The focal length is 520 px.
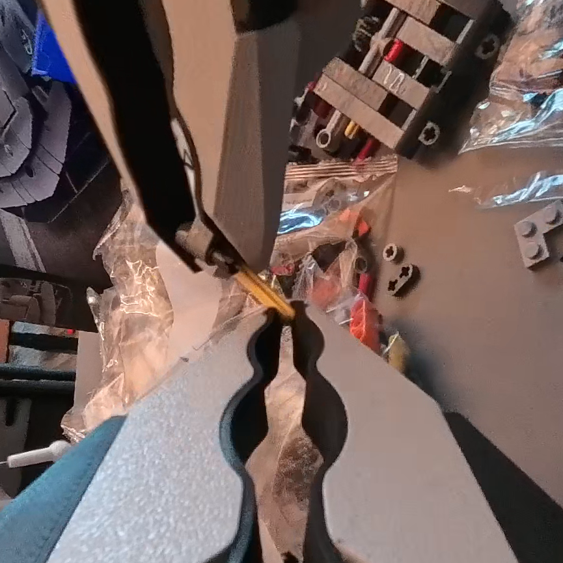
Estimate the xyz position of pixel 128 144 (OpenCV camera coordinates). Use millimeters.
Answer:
(-38, -32, 138)

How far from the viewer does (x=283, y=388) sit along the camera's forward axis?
0.229 metres

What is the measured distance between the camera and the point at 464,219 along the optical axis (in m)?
0.197

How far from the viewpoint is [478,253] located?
0.619 ft

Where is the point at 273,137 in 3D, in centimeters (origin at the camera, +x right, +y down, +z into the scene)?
(-0.1, -2.9, 11.8)

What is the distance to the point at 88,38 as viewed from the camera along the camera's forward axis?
0.128 metres

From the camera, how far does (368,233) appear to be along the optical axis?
0.238 m

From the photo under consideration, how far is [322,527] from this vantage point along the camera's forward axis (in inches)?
2.69

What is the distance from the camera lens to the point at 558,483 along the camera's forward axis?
14.5cm

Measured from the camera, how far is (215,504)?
0.238 ft

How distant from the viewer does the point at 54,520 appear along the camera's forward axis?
70mm
